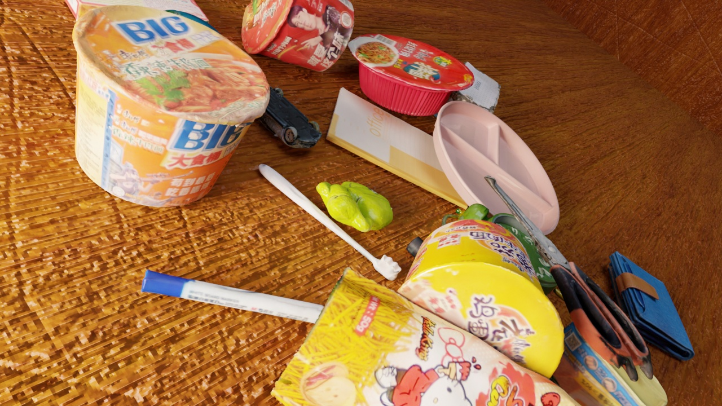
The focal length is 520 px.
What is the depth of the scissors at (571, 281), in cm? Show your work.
Edge pixels: (485, 178), (647, 347)
Actual span across the line of sight ≈ 21.2 cm
Span in the image = √((647 - 485)² + (347 - 178)²) = 234 px
Depth = focal length × actual span / span in the image = 520 × 21.2 / 234 = 47.1 cm
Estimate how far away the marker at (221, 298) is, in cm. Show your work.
Edge pixels: (143, 280), (320, 313)
Actual span across the line of sight ≈ 13.9 cm
Span in the image = √((320 - 143)² + (313 - 280)²) = 180 px
Depth = focal length × actual span / span in the image = 520 × 13.9 / 180 = 40.2 cm
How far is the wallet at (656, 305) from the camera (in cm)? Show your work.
Edge pixels: (612, 254), (689, 360)
Actual span across the line of sight ≈ 17.8 cm
Span in the image = √((689 - 612)² + (360 - 254)²) = 131 px
Depth = focal length × actual span / span in the image = 520 × 17.8 / 131 = 70.7 cm
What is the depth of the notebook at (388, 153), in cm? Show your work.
Edge pixels: (327, 132), (467, 205)
Actual span across the line of sight ≈ 21.7 cm
Span in the image = √((467 - 327)² + (205 - 132)²) = 158 px
Depth = focal length × actual span / span in the image = 520 × 21.7 / 158 = 71.4 cm
